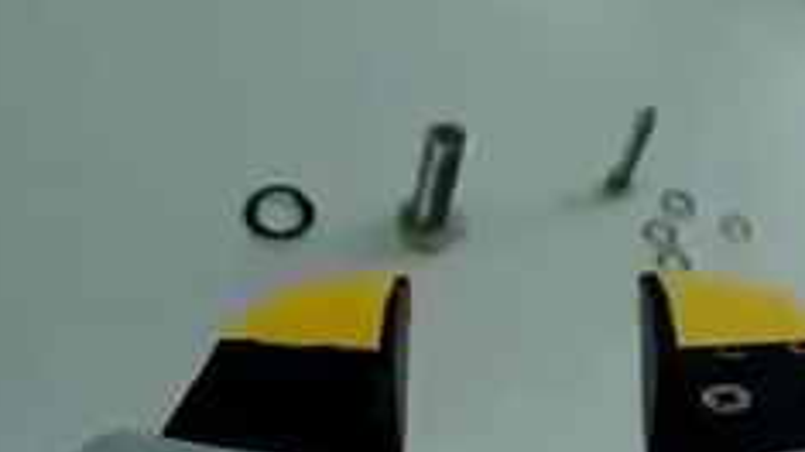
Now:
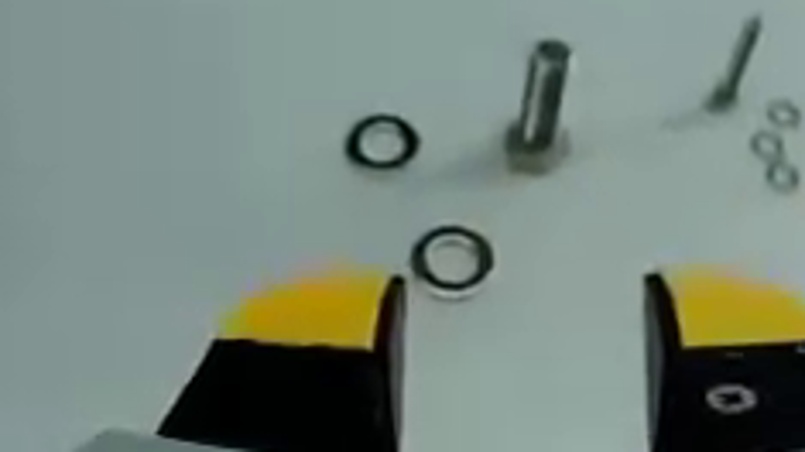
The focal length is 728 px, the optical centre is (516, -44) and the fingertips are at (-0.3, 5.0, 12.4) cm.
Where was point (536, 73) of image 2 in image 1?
[431, 155]
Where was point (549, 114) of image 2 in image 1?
[443, 196]
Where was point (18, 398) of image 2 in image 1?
out of view
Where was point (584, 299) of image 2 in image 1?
[483, 370]
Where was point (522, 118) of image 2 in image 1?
[416, 198]
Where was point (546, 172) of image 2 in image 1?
[438, 251]
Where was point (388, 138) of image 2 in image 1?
[285, 209]
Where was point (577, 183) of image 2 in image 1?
[469, 262]
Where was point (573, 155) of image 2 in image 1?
[466, 236]
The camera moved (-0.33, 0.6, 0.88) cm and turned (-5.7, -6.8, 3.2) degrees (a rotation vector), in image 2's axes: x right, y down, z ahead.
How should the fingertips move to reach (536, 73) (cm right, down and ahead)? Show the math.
In image 1: (431, 155)
Lens distortion: small
Corrected for the turn = (431, 155) rotated by (5.7, 6.8, -3.2) degrees = (528, 80)
Parallax in x = 528 - 536 = -8 px, too small to triangulate
Depth by eye ≈ 31.6 cm
Right of the camera = (x - centre x) * depth / focal length = (536 - 516) * 31.6 / 728 = 0.9 cm
Down from the camera = (y - centre y) * depth / focal length = (73 - (-44)) * 31.6 / 728 = 5.1 cm
Offset = (right, down, depth) - fingertips = (0.9, 5.1, 31.6) - (-0.3, 5.0, 12.4) = (1.2, 0.1, 19.2) cm
Is that point where the fingertips would close? no
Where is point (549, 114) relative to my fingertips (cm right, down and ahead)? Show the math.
In image 1: (443, 196)
Lens distortion: small
Corrected for the turn = (443, 196) rotated by (5.7, 6.8, -3.2) degrees = (542, 118)
Parallax in x = 542 - 549 = -7 px, too small to triangulate
Depth by eye ≈ 32.6 cm
Right of the camera = (x - centre x) * depth / focal length = (549 - 516) * 32.6 / 728 = 1.5 cm
Down from the camera = (y - centre y) * depth / focal length = (114 - (-44)) * 32.6 / 728 = 7.1 cm
Offset = (right, down, depth) - fingertips = (1.5, 7.1, 32.6) - (-0.3, 5.0, 12.4) = (1.8, 2.1, 20.2) cm
Is that point where the fingertips would close? no
